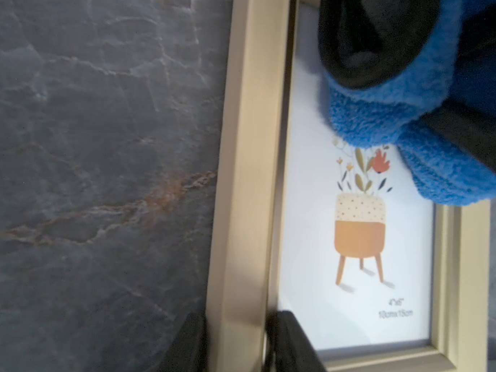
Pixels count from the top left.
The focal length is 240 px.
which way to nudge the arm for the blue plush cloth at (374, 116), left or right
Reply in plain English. Right for the blue plush cloth.
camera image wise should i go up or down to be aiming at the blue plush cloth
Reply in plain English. Camera frame says up.
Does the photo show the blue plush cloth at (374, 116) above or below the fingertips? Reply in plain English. In the photo, the blue plush cloth at (374, 116) is above the fingertips.
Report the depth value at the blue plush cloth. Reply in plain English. Approximately 3.5 inches.
